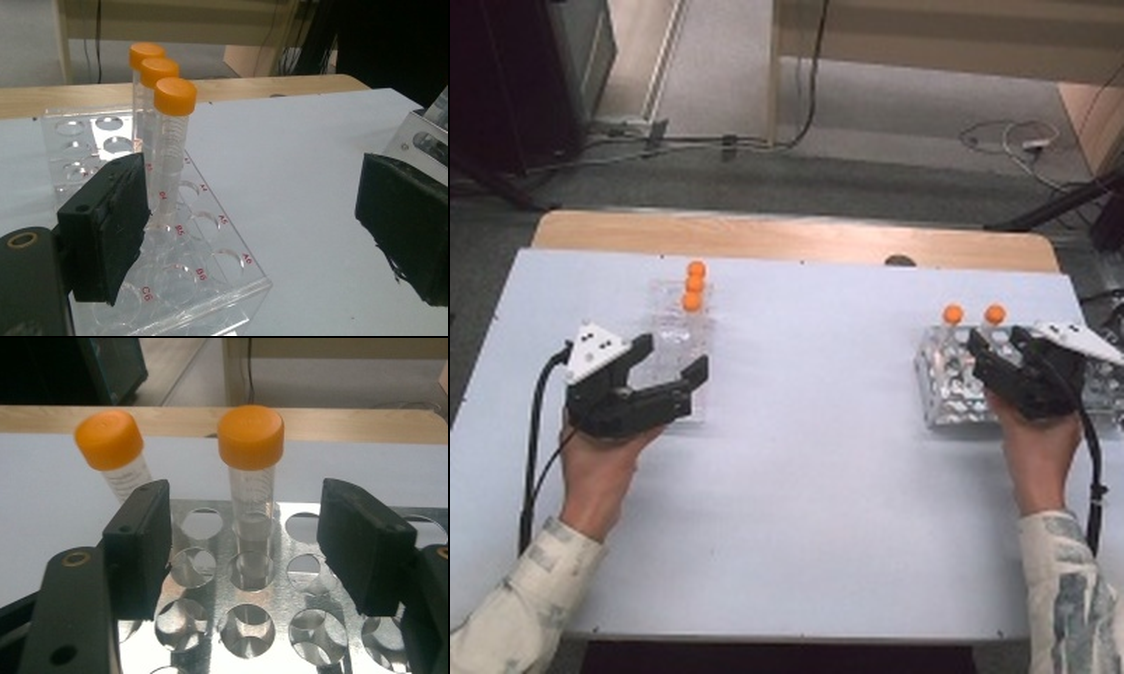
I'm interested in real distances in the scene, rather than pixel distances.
Q: Find the distance between the point at (x=280, y=35) and the point at (x=357, y=77). A rough figure will do.
A: 0.5 m.
Q: What's the distance to the point at (x=280, y=35) from the camera position? A rough figure will do.
A: 1.7 m.
Q: From the point at (x=126, y=20), how far is the point at (x=240, y=159)? A rough figure will do.
A: 1.3 m.
Q: Is the point at (x=237, y=314) further away from the camera than the point at (x=126, y=20)?
A: No.
Q: What distance separates the point at (x=137, y=86) from the point at (x=199, y=75)? A rough figure will do.
A: 2.0 m.
Q: From the camera's point of view, which is nearer: the point at (x=240, y=159) or the point at (x=137, y=86)?
A: The point at (x=137, y=86).
Q: Can you tell if the point at (x=357, y=77) is closer to the camera than the point at (x=199, y=75)?
A: Yes.
